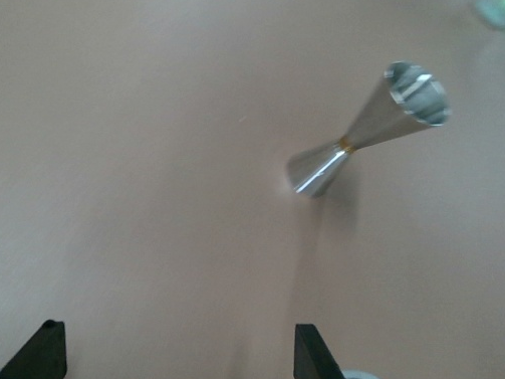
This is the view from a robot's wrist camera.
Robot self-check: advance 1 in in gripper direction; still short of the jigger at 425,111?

Yes.

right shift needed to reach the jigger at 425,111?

Yes.

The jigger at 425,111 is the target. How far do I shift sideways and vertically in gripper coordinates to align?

5.8 in to the right, 3.9 in up.

